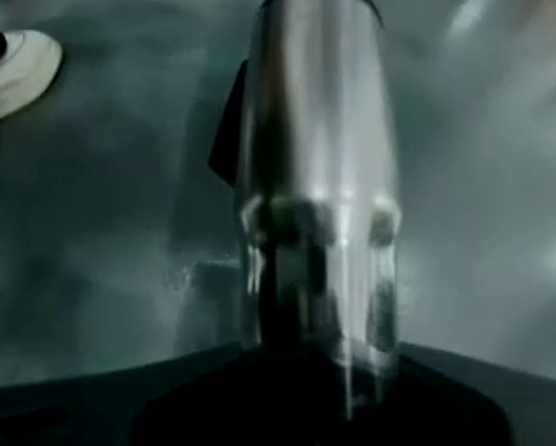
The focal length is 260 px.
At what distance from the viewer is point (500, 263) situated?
0.191m

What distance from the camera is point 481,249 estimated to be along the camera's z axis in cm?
19.5

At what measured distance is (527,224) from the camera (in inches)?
8.07

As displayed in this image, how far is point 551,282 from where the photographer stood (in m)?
0.185

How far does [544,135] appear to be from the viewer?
0.832 feet

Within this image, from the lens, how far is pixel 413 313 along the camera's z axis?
0.606 ft

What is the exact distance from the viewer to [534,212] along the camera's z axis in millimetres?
211
